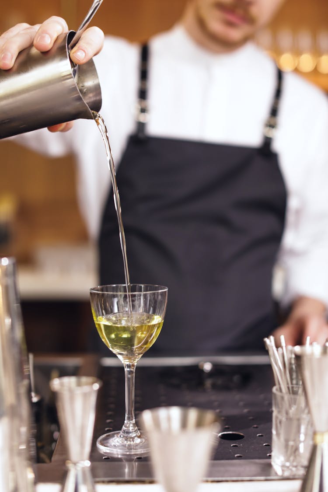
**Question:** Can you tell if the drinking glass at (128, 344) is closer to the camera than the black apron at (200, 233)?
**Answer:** Yes.

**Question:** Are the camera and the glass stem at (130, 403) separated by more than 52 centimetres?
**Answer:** Yes.

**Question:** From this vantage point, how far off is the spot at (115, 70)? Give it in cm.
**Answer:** I'd estimate 146.0 centimetres.

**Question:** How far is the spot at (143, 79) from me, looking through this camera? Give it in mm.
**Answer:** Estimated at 1437 millimetres.

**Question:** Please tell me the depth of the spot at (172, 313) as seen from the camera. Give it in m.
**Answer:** The depth is 1.362 metres.

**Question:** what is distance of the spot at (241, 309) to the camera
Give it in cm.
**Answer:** Maybe 141.0 centimetres.

